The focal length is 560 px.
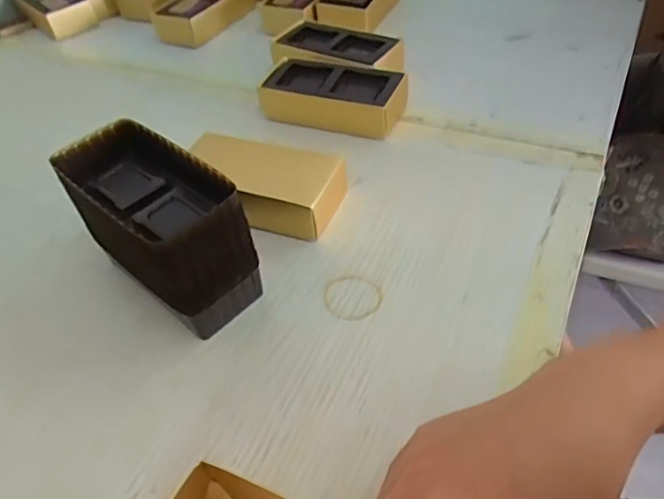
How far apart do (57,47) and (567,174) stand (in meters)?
0.56

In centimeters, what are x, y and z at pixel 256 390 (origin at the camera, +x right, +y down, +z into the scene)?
(-4.1, 7.6, 30.4)

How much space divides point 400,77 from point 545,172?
14.4cm

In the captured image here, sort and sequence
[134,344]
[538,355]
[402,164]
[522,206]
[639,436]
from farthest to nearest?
[402,164]
[522,206]
[134,344]
[538,355]
[639,436]

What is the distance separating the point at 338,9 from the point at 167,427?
449 mm

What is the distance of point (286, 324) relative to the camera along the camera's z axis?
1.098ft

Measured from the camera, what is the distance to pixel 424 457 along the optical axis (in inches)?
8.32

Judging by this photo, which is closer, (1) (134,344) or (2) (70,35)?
(1) (134,344)

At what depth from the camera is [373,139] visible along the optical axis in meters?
0.45

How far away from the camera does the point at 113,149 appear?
34.5 cm

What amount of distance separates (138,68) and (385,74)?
0.27m

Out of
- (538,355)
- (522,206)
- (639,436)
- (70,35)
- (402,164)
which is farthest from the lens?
(70,35)

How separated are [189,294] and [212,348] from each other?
0.134ft

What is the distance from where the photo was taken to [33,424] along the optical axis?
11.82 inches

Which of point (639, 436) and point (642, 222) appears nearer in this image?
point (639, 436)

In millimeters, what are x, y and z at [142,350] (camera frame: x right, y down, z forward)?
(-111, 59, 330)

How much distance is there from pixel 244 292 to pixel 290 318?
3.2cm

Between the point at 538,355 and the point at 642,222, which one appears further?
the point at 642,222

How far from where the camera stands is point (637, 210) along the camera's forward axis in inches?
26.07

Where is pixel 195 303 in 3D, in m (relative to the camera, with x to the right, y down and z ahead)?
(-0.074, 0.030, 0.307)

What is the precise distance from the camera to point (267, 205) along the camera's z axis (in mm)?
375

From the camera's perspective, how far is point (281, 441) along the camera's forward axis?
0.931 ft

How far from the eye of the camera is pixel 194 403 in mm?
302
